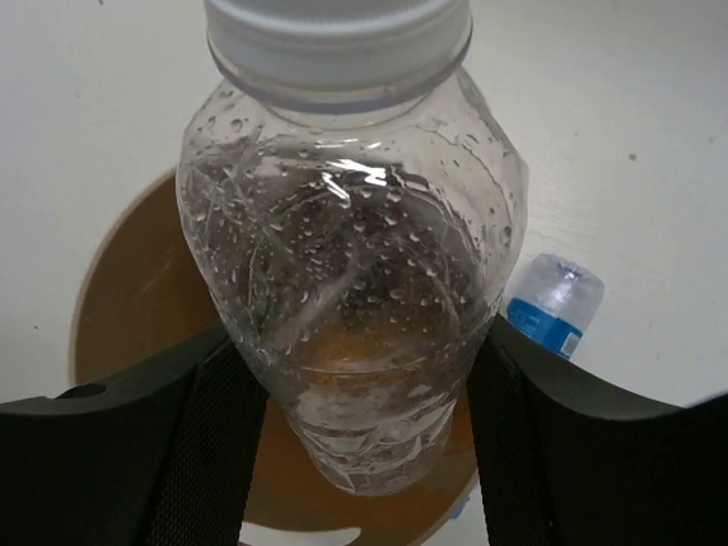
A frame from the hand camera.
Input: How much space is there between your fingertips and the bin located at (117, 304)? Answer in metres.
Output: Around 0.150 metres.
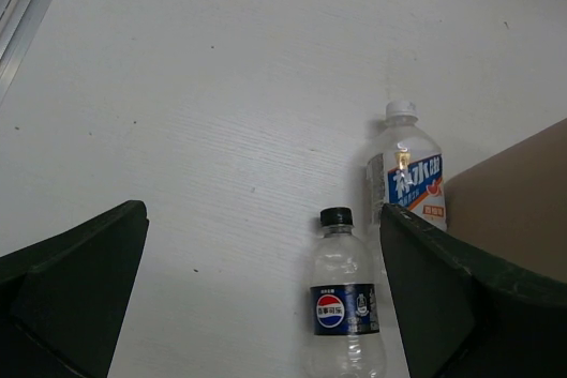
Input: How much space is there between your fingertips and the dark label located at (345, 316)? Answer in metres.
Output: Around 0.235 metres.
